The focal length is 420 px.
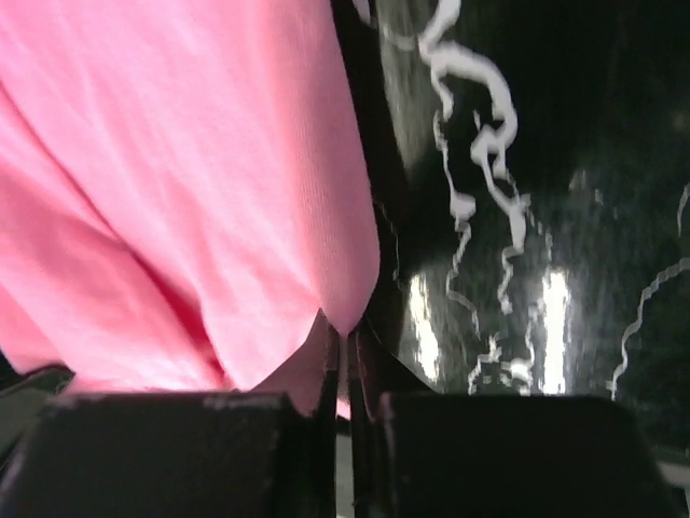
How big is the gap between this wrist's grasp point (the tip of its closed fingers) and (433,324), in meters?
0.03

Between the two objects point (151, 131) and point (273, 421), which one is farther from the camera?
point (151, 131)

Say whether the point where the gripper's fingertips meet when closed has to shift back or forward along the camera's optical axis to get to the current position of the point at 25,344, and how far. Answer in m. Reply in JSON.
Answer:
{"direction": "forward", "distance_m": 0.058}

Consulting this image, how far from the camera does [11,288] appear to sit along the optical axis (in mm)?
178

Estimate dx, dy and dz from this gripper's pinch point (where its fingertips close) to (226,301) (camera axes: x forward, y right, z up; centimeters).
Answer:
(0.8, -4.4, 0.5)

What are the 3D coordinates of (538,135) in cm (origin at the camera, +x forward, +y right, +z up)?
(9.7, 4.4, 3.0)

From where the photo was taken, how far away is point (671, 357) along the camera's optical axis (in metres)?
0.12

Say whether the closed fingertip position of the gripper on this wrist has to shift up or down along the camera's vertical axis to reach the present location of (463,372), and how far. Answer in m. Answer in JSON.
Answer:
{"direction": "down", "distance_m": 0.022}

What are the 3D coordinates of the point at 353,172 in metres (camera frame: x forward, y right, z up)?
(0.110, 0.001, 0.024)

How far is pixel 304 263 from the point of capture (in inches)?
5.16

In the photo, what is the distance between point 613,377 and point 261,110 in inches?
5.33

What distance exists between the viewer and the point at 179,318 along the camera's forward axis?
0.17 meters

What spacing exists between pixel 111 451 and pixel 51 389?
24.5 centimetres

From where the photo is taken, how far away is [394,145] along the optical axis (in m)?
0.11

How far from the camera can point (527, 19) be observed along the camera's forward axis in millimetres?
84

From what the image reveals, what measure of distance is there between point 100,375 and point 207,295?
0.09m

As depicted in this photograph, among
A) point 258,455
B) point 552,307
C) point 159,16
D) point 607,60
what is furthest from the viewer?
point 552,307

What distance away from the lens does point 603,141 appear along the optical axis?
93 mm

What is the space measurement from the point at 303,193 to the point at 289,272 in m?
0.04

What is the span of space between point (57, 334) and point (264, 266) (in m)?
0.12

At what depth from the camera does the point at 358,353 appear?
10.1cm

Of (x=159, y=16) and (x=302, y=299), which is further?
(x=302, y=299)

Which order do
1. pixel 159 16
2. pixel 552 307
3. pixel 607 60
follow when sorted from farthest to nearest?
pixel 552 307, pixel 159 16, pixel 607 60

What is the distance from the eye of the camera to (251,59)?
0.10 metres

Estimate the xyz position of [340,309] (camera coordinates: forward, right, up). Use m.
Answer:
(0.127, -0.003, -0.014)

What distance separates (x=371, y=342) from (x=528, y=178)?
0.06 meters
